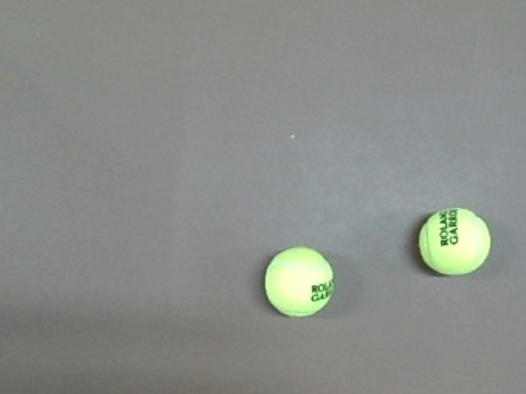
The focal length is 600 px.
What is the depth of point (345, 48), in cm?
61.8
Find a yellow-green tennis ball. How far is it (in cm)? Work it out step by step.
Position in the image: (297, 275)
Edges: (299, 247), (299, 315)
Size in the image = 315 - 247 = 68 px
True size: about 6.5 cm
Depth = focal length * true size / size in the image = 600 * 6.5 / 68 = 57.4 cm
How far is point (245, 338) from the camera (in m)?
0.622
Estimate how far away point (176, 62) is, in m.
0.609
